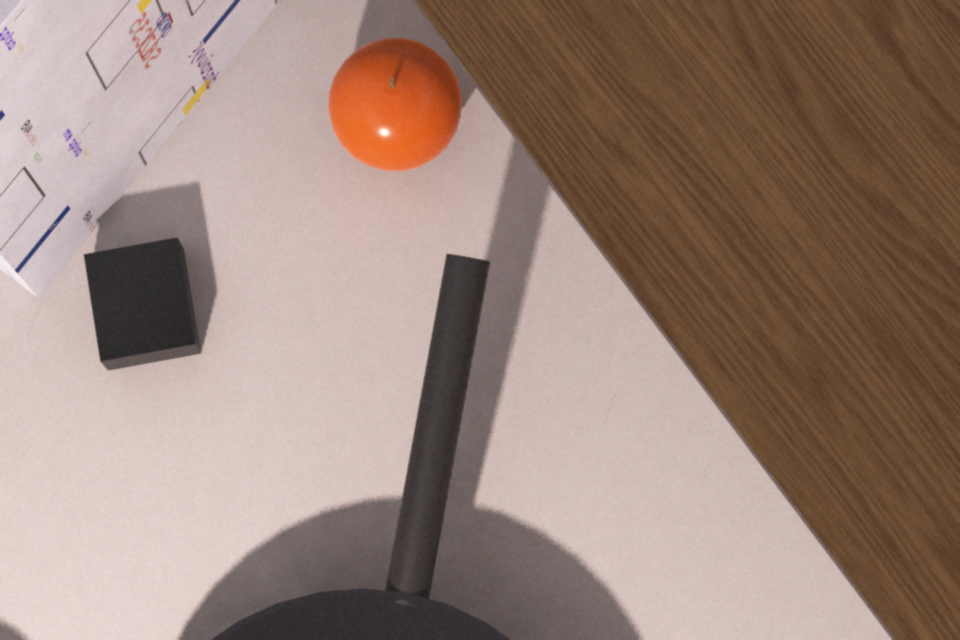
distance camera point (486, 84)
[mm] Roughly is fine.
Approximately 2081 mm.

Am I right that point (744, 298) is closer to the camera than the block @ (142, 304), or not?
Nope.

Give the depth of point (105, 107) relative to the camera. [mm] Roughly is fine.
Approximately 1131 mm.

How far is point (403, 90) from me, looking through this camera, in mm? Roughly is fine.
Approximately 1188 mm.

If you measured straight from point (877, 478) to point (744, 298) with a ruler, what would you get, in mm? Roughly is fine.
Approximately 190 mm.

Is the camera more than 3900 mm away from point (877, 478)?
Nope.

